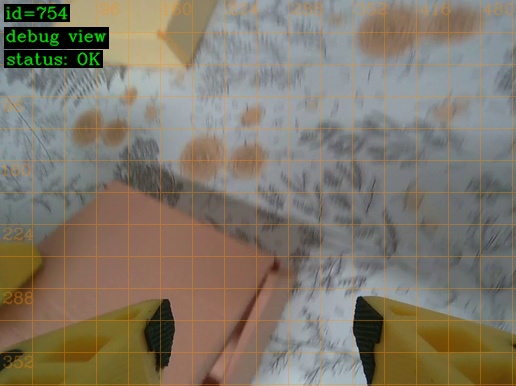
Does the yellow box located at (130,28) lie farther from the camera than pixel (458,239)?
yes
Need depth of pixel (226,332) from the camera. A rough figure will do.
15cm
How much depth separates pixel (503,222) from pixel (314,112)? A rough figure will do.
6cm
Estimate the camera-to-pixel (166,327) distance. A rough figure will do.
9cm
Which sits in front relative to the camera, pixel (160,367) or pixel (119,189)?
pixel (160,367)
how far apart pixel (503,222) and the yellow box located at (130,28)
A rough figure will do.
31cm
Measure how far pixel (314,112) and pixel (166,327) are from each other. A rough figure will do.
19cm
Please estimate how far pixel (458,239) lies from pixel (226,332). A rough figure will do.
14cm
